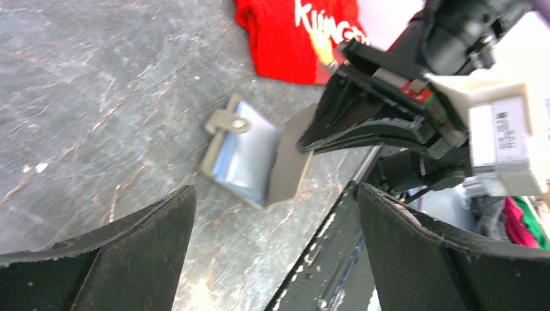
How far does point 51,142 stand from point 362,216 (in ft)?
0.72

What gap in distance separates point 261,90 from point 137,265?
299 mm

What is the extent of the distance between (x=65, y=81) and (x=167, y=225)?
19.0 centimetres

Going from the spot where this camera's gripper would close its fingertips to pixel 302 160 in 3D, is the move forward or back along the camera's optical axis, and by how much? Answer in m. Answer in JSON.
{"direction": "forward", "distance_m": 0.112}

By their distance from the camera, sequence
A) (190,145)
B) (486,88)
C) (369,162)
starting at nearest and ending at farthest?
(486,88) < (190,145) < (369,162)

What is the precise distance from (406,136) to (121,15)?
282 millimetres

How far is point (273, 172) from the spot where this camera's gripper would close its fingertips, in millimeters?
141

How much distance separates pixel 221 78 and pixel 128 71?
100 millimetres

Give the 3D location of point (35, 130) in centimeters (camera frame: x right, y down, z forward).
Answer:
(-17.4, -1.8, 19.9)

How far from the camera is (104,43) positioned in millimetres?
250

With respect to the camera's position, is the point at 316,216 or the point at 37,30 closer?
the point at 37,30

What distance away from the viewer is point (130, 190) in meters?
0.23

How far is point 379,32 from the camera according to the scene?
649mm

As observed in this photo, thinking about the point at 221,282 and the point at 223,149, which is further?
the point at 223,149

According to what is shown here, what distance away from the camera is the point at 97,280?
68 mm

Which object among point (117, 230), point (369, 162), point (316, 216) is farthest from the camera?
point (369, 162)

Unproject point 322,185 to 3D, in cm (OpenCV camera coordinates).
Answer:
(5.7, 3.9, 37.5)

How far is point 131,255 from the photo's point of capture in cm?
8.4

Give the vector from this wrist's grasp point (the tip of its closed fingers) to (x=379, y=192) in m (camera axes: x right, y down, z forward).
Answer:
(0.046, -0.002, -0.025)

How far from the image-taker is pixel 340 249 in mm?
358

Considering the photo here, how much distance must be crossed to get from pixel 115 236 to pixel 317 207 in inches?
11.57

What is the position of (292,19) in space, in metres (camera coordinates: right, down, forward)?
(0.020, -0.220, 0.448)

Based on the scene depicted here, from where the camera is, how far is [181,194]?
127 millimetres

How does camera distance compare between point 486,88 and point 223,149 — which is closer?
point 486,88

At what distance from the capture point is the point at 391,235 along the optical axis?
0.10m

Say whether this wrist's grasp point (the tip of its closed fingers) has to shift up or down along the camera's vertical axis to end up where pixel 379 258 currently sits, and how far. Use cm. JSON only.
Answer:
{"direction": "down", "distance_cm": 2.4}

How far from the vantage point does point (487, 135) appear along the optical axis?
140 mm
